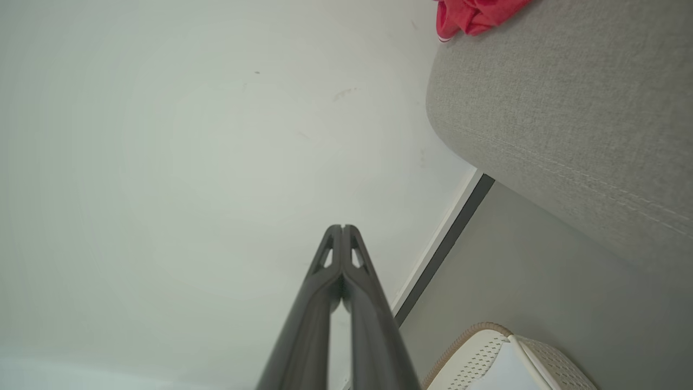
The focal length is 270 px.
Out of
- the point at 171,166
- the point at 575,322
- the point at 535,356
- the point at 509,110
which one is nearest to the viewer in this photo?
the point at 509,110

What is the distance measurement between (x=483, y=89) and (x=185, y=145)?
0.547 metres

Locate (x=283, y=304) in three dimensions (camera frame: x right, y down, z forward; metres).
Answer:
(-0.176, 0.258, 0.758)

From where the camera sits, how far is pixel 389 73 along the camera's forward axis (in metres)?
0.517

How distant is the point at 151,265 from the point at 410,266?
68.3cm

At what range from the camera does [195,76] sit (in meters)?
0.487

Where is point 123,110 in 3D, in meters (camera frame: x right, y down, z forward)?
(-0.429, -0.204, 0.497)

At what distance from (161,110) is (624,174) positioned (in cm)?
66.1

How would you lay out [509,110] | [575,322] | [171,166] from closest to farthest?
[509,110]
[575,322]
[171,166]

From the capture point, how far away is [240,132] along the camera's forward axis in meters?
0.541

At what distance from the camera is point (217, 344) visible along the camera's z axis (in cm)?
81.1

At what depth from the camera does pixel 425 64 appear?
0.516m

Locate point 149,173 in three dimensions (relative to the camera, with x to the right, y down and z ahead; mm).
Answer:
(-420, -90, 558)

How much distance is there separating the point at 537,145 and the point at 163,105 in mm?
608

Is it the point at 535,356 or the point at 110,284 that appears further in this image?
the point at 110,284

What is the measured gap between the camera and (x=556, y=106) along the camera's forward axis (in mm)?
182

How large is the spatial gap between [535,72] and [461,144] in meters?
0.133

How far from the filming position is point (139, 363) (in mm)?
816

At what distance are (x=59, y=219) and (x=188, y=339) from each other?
0.464 meters

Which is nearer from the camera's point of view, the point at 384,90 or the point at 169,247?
the point at 384,90

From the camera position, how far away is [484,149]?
11.04 inches

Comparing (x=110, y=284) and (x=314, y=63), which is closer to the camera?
(x=314, y=63)

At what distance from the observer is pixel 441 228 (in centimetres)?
69.7
